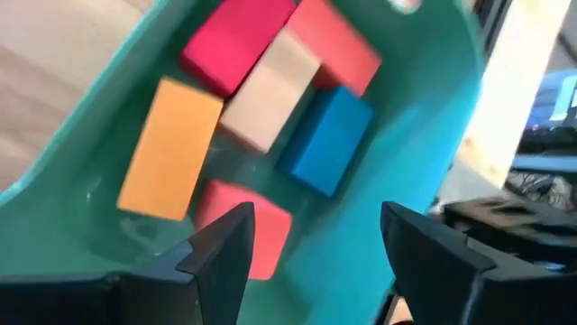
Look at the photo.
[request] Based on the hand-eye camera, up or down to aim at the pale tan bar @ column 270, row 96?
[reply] Up in the wrist-cam view.
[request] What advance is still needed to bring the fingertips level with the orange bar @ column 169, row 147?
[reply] Estimated 31 millimeters.
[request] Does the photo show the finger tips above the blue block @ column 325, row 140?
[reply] No.
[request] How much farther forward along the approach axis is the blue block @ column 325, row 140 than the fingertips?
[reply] Still 70 millimeters.
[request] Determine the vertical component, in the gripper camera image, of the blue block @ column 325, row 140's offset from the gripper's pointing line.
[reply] Shift 8 millimeters up to line up.
